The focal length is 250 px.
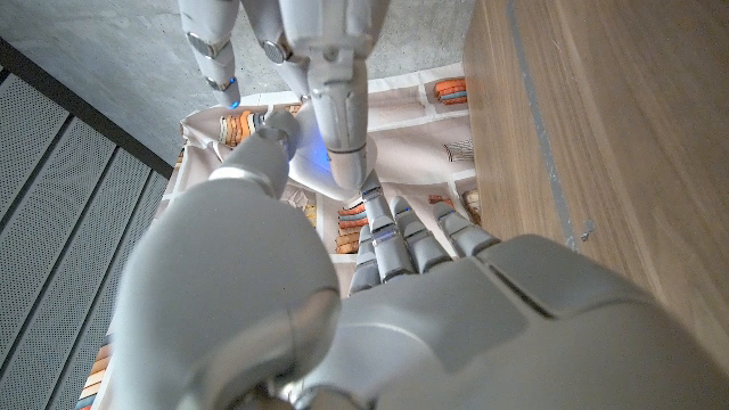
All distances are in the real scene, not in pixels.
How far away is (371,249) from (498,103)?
50.7cm

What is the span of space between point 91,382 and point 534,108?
0.982m

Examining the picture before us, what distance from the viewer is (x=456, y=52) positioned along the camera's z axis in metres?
0.789

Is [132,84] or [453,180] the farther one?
[132,84]

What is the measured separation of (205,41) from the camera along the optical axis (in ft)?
0.433

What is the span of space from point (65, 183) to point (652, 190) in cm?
168.0

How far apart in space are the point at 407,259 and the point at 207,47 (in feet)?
0.477

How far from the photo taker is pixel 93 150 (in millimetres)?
1146

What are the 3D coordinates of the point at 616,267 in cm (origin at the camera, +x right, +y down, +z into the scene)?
(23.9, 4.8, 23.5)

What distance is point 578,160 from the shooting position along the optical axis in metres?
0.287

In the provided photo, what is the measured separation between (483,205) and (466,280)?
1.848 feet

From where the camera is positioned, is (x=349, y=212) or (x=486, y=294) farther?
(x=349, y=212)

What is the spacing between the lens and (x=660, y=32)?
0.203 metres

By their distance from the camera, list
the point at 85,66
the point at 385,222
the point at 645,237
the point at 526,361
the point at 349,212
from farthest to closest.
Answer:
the point at 85,66 > the point at 349,212 > the point at 645,237 > the point at 385,222 > the point at 526,361

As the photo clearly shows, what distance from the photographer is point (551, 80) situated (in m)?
0.340

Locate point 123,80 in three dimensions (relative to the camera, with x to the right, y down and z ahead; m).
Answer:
(-0.906, -0.463, 0.978)

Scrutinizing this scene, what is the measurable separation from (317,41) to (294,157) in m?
0.053

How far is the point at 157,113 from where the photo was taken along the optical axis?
113.0 centimetres

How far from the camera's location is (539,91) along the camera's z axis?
1.205 ft

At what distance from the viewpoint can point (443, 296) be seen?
0.219ft

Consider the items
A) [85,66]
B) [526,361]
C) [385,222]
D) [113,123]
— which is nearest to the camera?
[526,361]

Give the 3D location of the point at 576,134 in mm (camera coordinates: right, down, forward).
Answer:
(251, -80, 292)

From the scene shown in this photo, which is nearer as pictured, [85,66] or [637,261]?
[637,261]
